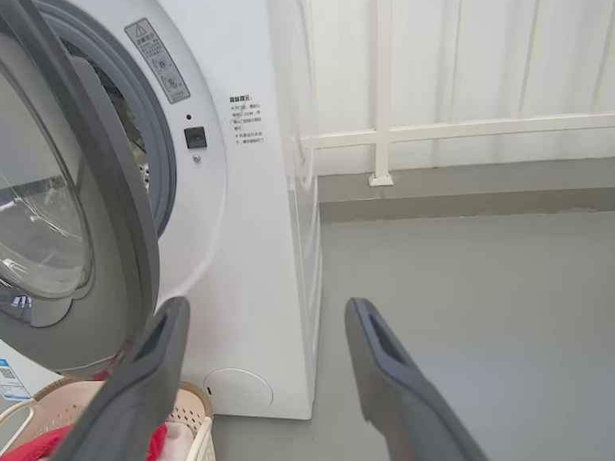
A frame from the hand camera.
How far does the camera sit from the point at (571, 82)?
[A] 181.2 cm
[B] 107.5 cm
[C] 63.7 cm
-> [B]
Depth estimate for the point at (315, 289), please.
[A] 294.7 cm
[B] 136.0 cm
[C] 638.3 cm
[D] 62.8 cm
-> [D]
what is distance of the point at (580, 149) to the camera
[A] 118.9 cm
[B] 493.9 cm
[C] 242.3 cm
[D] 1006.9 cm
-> [A]
